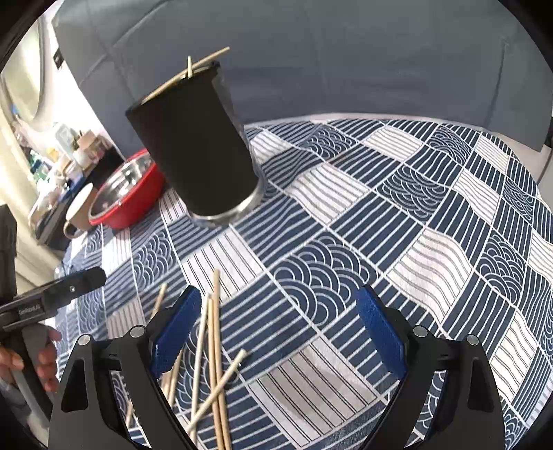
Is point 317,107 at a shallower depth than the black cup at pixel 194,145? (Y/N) N
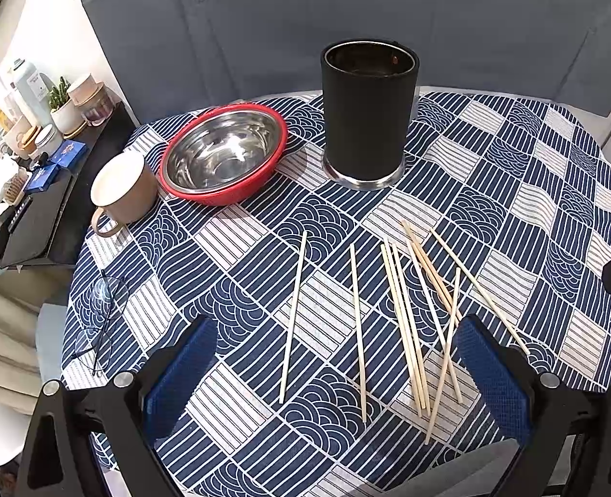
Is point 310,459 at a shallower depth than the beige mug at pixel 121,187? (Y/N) Y
